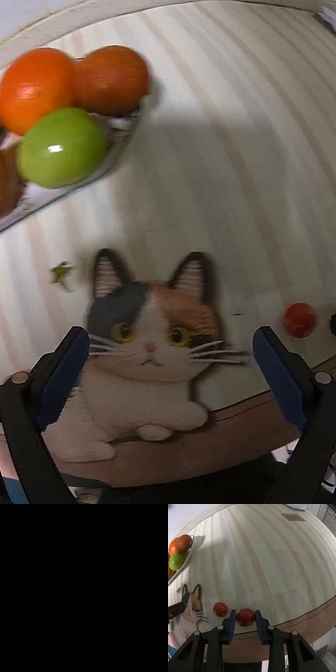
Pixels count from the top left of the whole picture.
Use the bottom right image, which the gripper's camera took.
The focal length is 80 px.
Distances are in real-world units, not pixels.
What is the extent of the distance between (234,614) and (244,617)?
0.016 m

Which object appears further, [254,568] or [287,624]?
[254,568]

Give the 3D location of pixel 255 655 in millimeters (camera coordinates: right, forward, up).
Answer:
(11, 114, -129)

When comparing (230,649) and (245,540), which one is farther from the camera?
(245,540)

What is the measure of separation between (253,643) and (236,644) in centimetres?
3.3

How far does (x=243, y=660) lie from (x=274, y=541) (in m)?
0.259

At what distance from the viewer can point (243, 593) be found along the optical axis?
0.138 m

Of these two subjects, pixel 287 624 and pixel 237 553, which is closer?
pixel 287 624

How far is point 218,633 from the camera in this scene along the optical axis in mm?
62

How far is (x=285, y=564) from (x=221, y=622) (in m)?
0.163

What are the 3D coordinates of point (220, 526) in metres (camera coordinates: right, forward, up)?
(-0.096, 0.186, 0.202)

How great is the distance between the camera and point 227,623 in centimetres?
8.3

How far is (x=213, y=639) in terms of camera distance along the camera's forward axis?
2.09 inches

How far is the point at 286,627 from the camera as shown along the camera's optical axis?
0.116 m

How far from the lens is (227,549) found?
16.0 centimetres

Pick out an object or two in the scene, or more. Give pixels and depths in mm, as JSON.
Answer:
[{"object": "dish", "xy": [190, 551], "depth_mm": 162}, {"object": "striped tablecloth", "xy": [259, 562], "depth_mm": 142}]

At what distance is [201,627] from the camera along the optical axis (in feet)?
0.464

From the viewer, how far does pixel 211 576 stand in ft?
0.510
